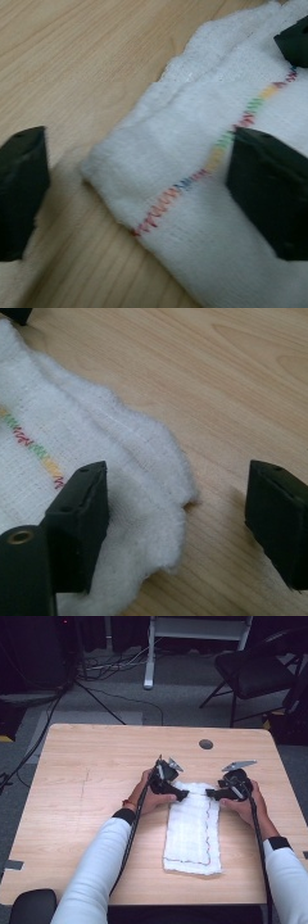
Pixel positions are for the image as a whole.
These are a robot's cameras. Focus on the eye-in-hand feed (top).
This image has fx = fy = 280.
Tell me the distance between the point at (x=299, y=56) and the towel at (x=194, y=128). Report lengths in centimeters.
It's about 6.2 cm.
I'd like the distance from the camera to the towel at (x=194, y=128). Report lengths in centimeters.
The camera is 10.1 cm from the towel at (x=194, y=128).
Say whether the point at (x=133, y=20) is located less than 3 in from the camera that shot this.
no
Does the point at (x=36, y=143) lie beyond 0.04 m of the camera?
yes
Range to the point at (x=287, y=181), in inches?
2.8 in from the camera.
